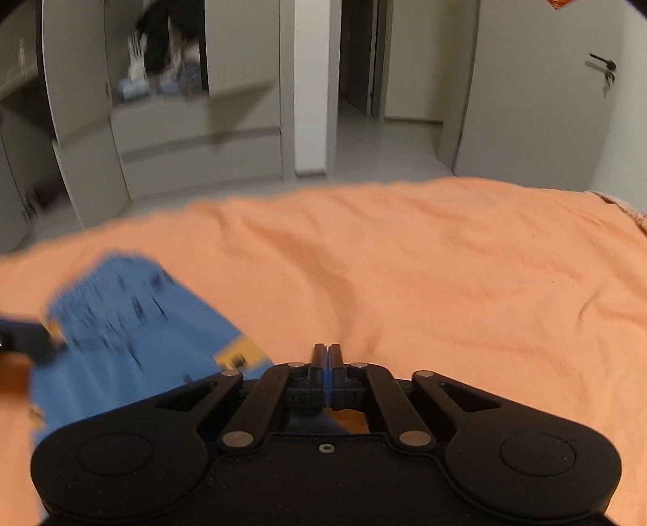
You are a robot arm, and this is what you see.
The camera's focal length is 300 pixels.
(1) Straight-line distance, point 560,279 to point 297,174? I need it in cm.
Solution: 146 cm.
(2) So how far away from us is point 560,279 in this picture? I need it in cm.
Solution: 21 cm.
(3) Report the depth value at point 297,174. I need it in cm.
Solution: 152 cm.
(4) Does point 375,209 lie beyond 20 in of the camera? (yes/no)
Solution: No.
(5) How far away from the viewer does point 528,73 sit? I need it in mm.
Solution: 1043 mm.
